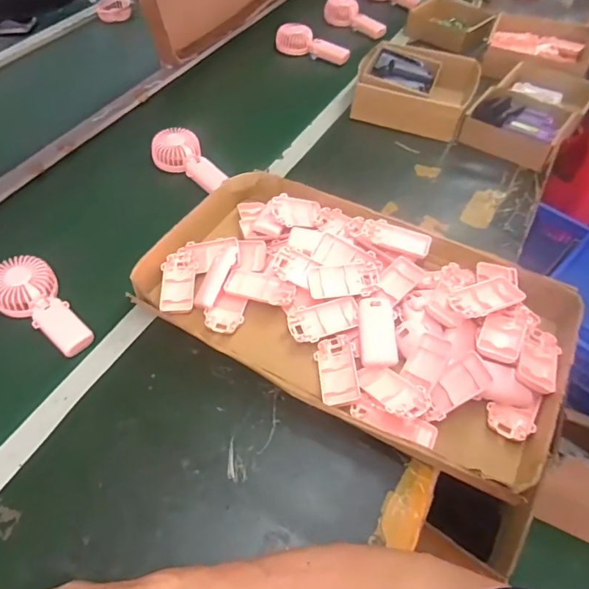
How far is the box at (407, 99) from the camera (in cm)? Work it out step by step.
Endpoints: (357, 75), (472, 100)
True size ≈ 23.4 cm
Size in pixels = √((472 − 357)² + (100 − 75)²) = 118 px
Focal length ≈ 480 px
Distance from the camera = focal length × true size ÷ size in pixels = 480 × 23.4 ÷ 118 = 95.2 cm
